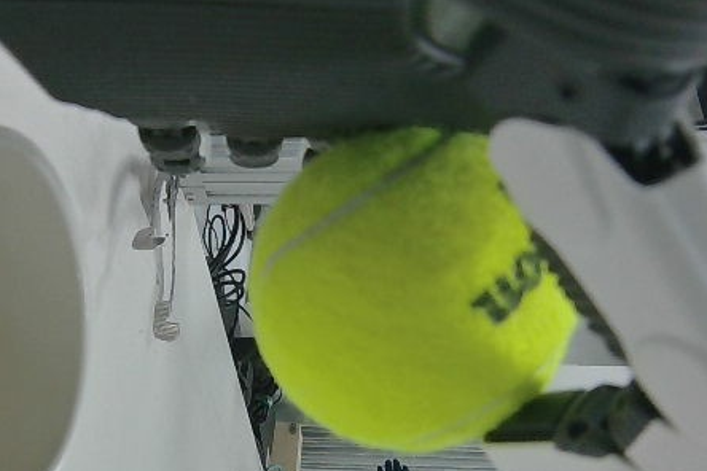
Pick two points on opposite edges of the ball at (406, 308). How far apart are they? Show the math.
Physical size ≈ 5.9 cm
Opposite edges: (323, 151), (476, 440)
Size in pixels = sqrt((476 - 323)^2 + (440 - 151)^2) = 327 px
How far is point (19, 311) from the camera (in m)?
0.23
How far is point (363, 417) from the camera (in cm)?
14.5
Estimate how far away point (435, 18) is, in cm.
8.0
